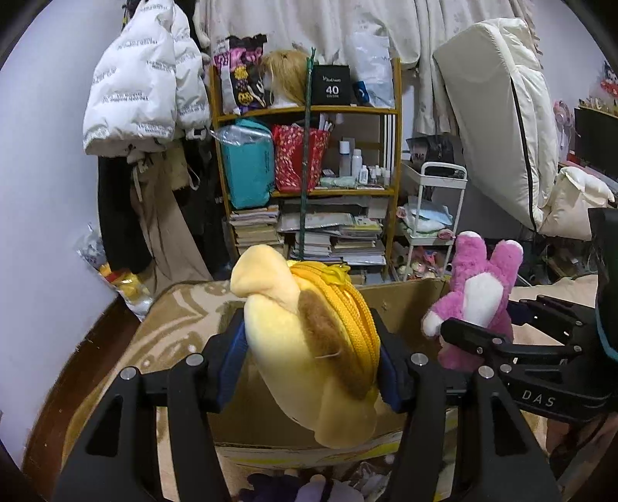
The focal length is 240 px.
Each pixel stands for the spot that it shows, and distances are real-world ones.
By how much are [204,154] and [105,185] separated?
0.470m

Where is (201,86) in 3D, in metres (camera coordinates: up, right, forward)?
(0.548, -0.346, 0.591)

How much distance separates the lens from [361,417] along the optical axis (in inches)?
3.17

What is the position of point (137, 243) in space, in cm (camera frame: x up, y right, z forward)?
(3.4, -63.1, 73.4)

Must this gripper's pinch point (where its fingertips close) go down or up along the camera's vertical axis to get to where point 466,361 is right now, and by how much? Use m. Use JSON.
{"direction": "down", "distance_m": 0.044}

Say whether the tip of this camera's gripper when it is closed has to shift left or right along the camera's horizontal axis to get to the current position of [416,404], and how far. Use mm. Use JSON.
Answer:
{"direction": "right", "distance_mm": 32}

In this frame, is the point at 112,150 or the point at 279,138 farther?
the point at 279,138

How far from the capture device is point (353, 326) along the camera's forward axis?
8.7cm

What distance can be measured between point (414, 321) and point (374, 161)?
3.140 feet

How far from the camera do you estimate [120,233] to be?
659 mm

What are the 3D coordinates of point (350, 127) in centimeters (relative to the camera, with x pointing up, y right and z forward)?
(58.3, 21.0, 99.6)

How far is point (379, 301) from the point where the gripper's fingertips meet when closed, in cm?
13.7

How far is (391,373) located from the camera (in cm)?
7.1

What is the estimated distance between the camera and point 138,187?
0.665 metres

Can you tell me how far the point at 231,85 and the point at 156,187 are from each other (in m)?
0.456

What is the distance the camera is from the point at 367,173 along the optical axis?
36.70 inches

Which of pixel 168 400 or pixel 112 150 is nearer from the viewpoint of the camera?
pixel 168 400

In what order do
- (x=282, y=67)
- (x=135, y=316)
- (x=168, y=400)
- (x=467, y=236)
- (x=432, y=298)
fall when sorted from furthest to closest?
(x=135, y=316) → (x=282, y=67) → (x=432, y=298) → (x=467, y=236) → (x=168, y=400)

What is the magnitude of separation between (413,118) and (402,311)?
1.074m

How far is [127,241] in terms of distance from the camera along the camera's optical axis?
689 mm

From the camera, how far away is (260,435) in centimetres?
18.8

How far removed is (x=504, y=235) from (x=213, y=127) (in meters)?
1.755

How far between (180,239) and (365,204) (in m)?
0.778

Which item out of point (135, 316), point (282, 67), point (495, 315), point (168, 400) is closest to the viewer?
point (168, 400)

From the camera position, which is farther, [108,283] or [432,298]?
[108,283]

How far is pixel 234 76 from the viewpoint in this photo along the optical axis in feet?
2.067

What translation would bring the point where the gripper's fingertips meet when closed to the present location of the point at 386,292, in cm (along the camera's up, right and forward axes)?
(-0.7, 8.5, 10.8)
